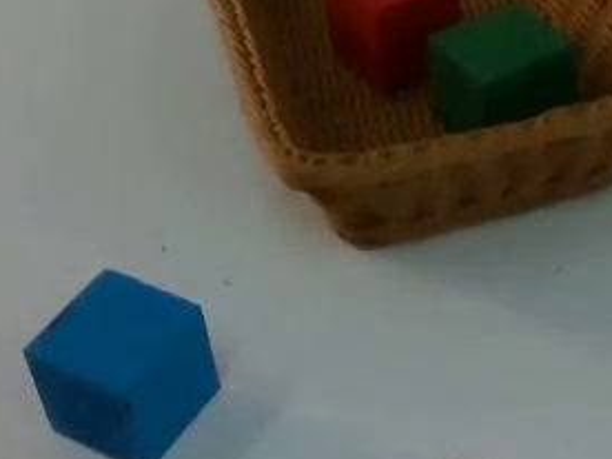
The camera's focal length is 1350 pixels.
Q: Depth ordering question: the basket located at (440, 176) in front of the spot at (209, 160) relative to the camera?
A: yes
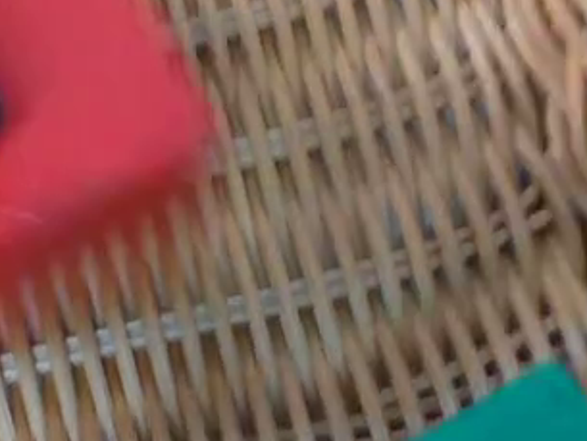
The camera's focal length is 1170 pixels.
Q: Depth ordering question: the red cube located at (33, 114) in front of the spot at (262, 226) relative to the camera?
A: yes
